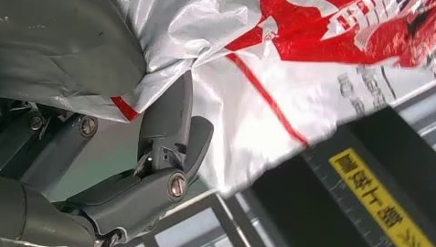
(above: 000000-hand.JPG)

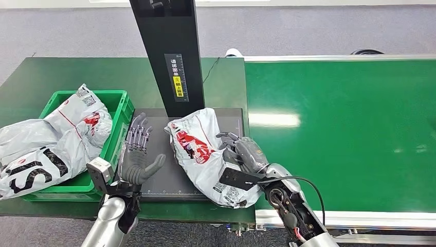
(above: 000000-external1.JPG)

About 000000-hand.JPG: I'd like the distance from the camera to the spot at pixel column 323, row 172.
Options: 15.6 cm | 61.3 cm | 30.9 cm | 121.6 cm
30.9 cm
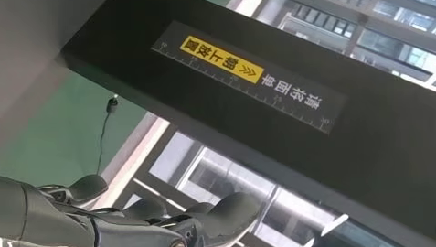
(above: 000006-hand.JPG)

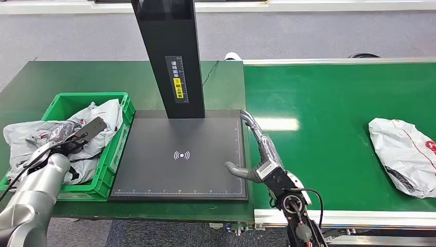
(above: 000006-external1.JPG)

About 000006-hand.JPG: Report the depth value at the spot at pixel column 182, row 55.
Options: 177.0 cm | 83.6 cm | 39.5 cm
39.5 cm
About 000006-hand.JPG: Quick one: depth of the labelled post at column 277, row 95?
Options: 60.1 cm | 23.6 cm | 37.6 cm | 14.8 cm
37.6 cm
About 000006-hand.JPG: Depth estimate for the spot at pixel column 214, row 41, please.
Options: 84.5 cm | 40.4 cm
40.4 cm
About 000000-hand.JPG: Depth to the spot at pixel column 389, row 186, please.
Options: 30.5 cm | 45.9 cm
30.5 cm
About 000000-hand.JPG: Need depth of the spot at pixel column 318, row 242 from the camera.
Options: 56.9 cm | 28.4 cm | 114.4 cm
28.4 cm
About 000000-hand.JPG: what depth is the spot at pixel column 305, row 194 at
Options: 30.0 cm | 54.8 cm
30.0 cm
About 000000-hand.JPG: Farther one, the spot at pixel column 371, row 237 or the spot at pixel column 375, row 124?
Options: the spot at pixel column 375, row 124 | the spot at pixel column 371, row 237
the spot at pixel column 375, row 124
